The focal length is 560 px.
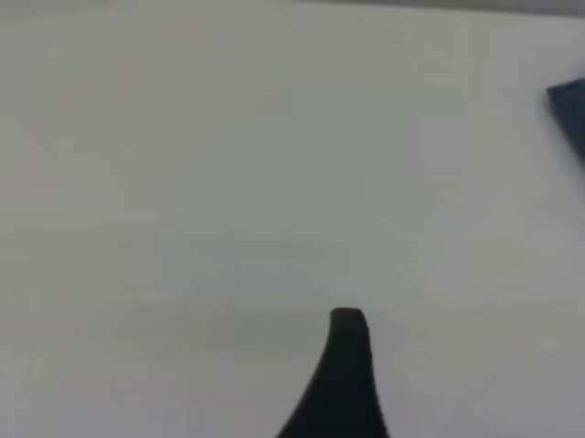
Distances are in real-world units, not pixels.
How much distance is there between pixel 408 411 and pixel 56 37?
536 millimetres

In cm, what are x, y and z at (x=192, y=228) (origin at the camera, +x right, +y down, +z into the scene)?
(-9.5, 0.2, 50.3)

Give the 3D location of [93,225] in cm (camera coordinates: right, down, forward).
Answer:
(-18.1, 0.0, 49.9)

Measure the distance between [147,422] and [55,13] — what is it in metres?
0.49

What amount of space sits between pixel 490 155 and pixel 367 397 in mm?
524

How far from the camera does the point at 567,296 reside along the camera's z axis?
48.9 cm

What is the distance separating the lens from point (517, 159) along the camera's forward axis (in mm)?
571

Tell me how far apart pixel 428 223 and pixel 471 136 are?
0.408ft

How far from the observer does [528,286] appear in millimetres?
491

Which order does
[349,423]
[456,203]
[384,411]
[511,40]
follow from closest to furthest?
[349,423], [384,411], [456,203], [511,40]

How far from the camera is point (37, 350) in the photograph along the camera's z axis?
435 mm

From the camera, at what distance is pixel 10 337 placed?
439 millimetres

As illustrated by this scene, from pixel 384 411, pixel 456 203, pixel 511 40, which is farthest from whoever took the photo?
pixel 511 40

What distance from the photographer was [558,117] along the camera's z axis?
0.60m

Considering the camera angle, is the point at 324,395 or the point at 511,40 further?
the point at 511,40

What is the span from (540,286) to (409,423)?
0.17m

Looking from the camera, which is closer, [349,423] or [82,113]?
[349,423]

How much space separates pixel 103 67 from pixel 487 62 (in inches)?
16.91

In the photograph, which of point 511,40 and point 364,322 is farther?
point 511,40

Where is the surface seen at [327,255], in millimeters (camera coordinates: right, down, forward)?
(26, 27, 496)

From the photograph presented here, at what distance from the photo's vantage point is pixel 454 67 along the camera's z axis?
0.64 meters

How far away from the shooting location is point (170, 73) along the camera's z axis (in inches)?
23.98

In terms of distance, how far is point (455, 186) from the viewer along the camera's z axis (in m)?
0.55
